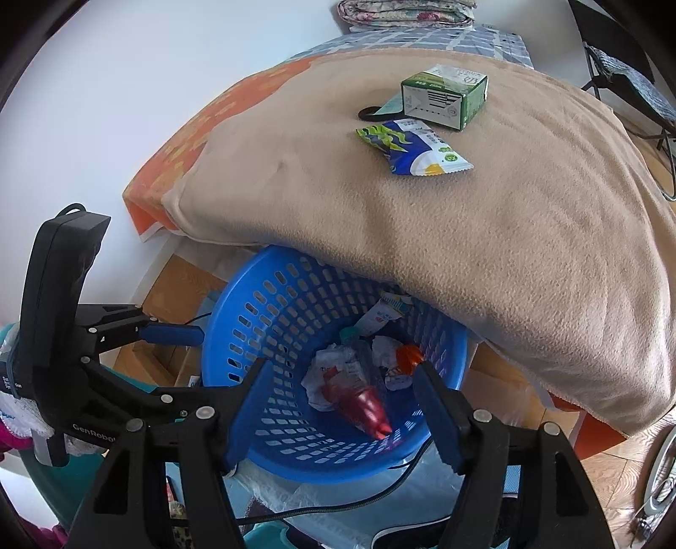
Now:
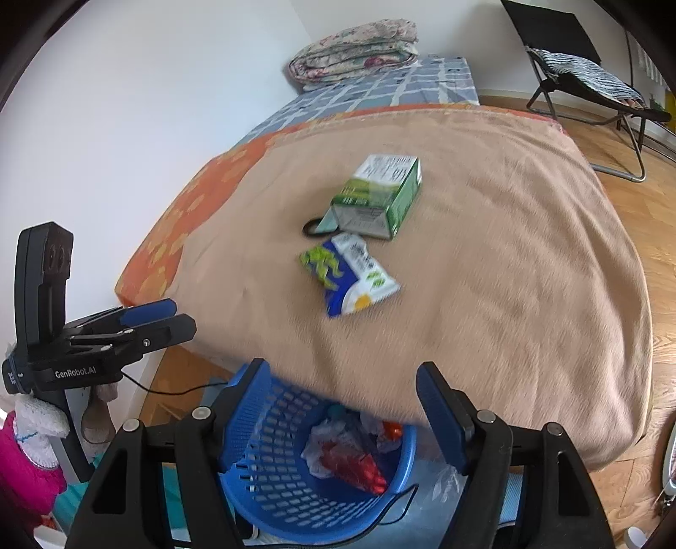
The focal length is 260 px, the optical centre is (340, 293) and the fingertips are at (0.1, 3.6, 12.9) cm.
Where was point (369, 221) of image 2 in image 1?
[440, 108]
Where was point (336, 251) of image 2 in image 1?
[400, 129]
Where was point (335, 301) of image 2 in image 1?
[403, 163]
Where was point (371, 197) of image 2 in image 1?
[446, 85]
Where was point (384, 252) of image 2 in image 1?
[452, 139]
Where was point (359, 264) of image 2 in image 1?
[430, 138]
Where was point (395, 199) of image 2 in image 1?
[470, 94]
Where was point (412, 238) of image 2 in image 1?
[479, 137]
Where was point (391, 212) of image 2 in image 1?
[465, 102]
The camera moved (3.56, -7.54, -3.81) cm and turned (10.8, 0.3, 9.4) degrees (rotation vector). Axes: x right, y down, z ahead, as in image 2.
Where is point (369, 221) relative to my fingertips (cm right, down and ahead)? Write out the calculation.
Match in image 1: (440, 108)
Lens distortion: too large to triangulate
Depth ≈ 24.9 cm
Right of the camera ≈ 2.9 cm
Down from the camera ≈ -7.1 cm
From the fingertips = (right, down, depth) − fingertips = (2.9, -7.1, 24.9) − (0.1, 3.6, 12.9) = (2.8, -10.7, 12.0) cm
Would closing now pinch that exact spot? no
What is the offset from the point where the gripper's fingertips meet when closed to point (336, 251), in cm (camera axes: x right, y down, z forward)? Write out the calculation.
Match in image 1: (400, 129)
Lens distortion: too large to triangulate
Depth ≈ 26.8 cm
Right of the camera = (x − centre x) × depth / focal length = (336 − 340) × 26.8 / 260 = -0.4 cm
Down from the camera = (y − centre y) × depth / focal length = (251 − 293) × 26.8 / 260 = -4.3 cm
From the fingertips = (right, down, depth) − fingertips = (-0.4, -4.3, 26.8) − (0.1, 3.6, 12.9) = (-0.5, -7.9, 13.9) cm
Would closing now pinch that exact spot? no
